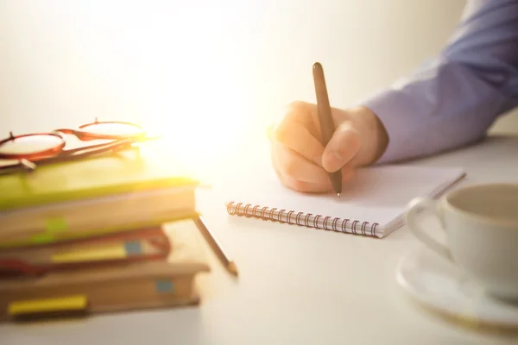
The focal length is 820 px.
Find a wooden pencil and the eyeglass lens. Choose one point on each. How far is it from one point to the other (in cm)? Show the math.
Wooden pencil: pixel (216, 246), depth ~ 60.7 cm
Eyeglass lens: pixel (113, 129), depth ~ 63.8 cm
Difference in the image plane ~ 12.0 cm
Depth difference = 63.8 - 60.7 = 3.1 cm
Straight-line distance = sqrt(difference in the image plane**2 + depth difference**2) = sqrt(12.0**2 + 3.1**2) = 12.4 cm
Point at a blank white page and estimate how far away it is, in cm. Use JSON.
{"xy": [356, 194], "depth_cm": 69.7}
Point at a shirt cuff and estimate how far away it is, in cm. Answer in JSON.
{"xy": [400, 122], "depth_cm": 83.8}
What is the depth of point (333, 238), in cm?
63.0
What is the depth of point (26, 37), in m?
0.916
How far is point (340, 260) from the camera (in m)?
0.594
